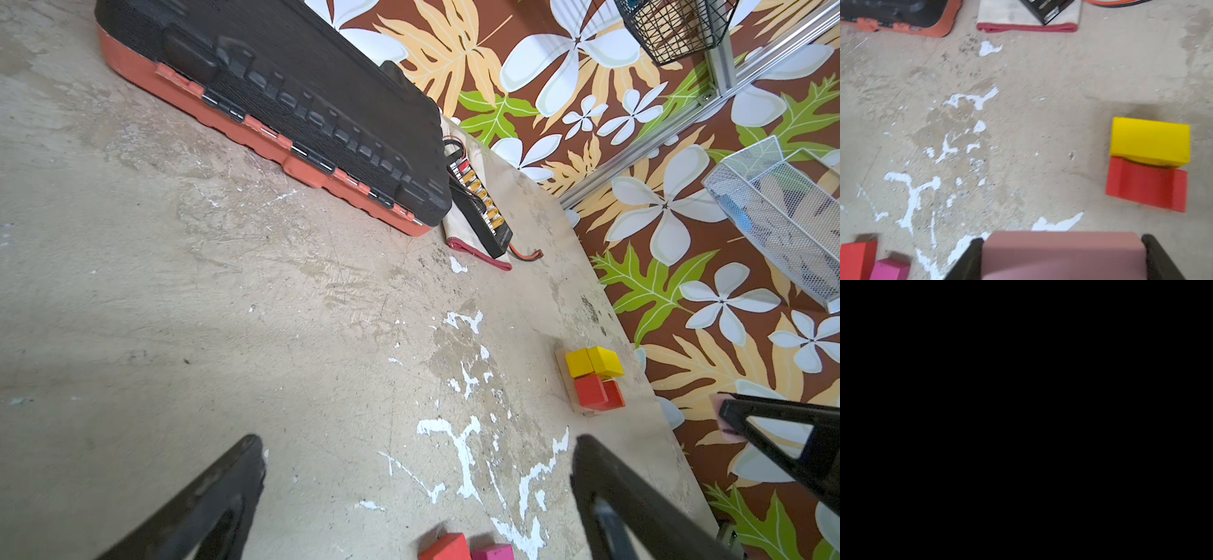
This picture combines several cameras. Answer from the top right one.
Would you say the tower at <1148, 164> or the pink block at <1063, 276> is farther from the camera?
tower
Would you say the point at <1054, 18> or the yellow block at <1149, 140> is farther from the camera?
point at <1054, 18>
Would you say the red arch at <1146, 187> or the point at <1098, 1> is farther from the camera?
point at <1098, 1>
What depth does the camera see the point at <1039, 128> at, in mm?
263
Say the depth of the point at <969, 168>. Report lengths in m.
0.28
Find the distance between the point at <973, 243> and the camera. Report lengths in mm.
100
